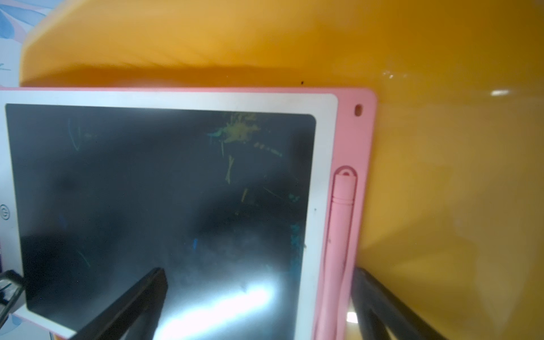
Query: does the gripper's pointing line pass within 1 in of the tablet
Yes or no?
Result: No.
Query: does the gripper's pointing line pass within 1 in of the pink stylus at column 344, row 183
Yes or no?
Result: No.
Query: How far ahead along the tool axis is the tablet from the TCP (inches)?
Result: 0.9
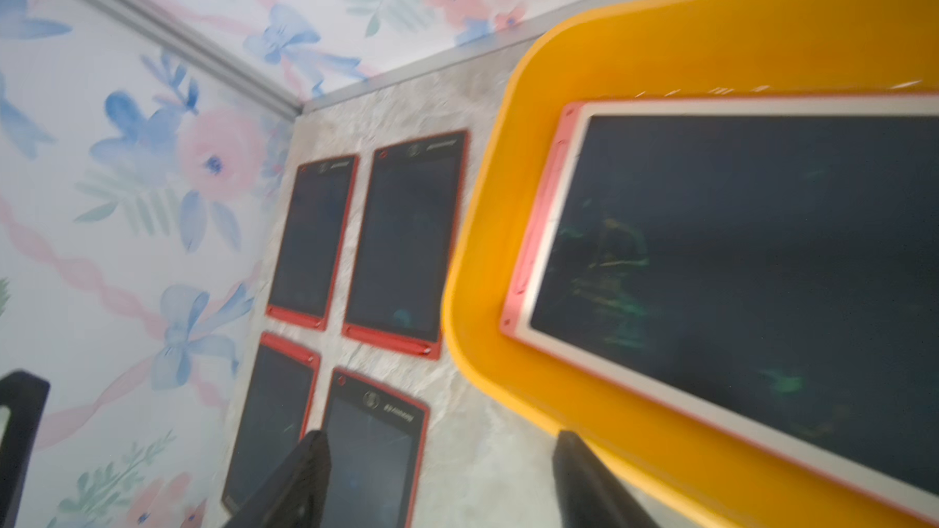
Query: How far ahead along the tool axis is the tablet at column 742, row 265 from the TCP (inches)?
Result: 4.7
